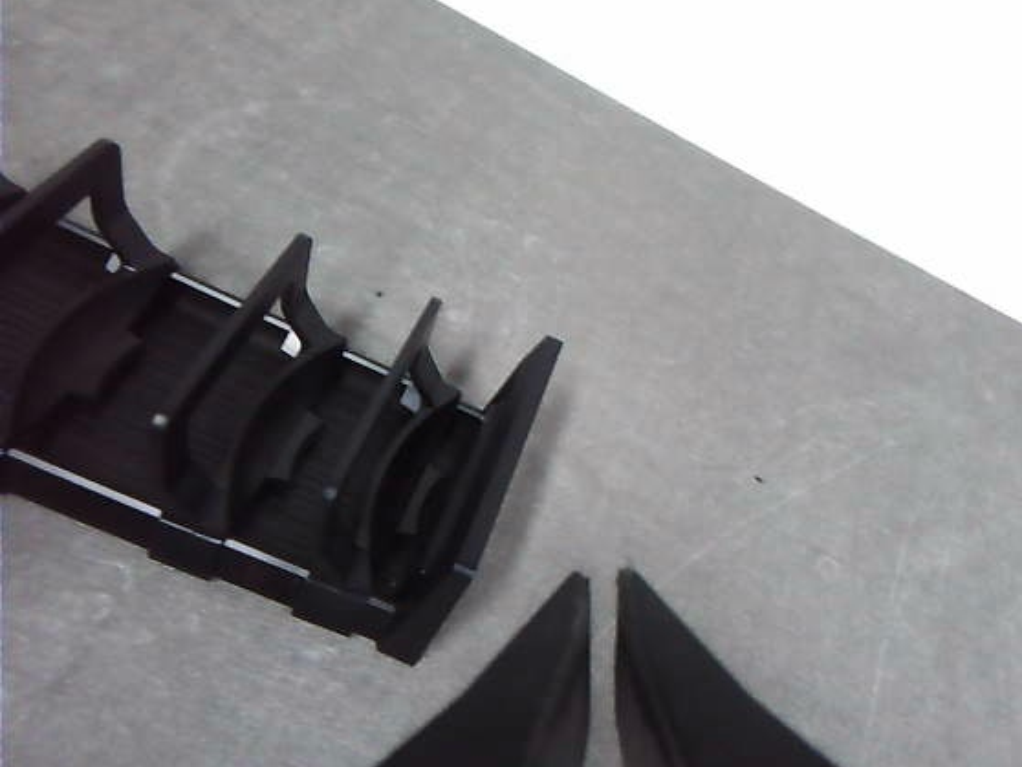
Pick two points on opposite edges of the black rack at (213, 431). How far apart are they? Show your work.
Physical span ≈ 12.9 cm
Opposite edges: (157, 556), (299, 235)
Span in the image = sqrt((299 - 157)^2 + (556 - 235)^2) = 351 px
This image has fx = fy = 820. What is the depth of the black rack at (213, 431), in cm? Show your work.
Distance from the camera = focal length * physical span / span in the image = 820 * 12.9 / 351 = 30.1 cm
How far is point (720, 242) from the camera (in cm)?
57.4
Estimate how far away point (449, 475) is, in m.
0.354
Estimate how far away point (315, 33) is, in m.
0.522
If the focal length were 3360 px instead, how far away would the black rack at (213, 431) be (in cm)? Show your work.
Distance from the camera = focal length * physical span / span in the image = 3360 * 12.9 / 351 = 123.5 cm
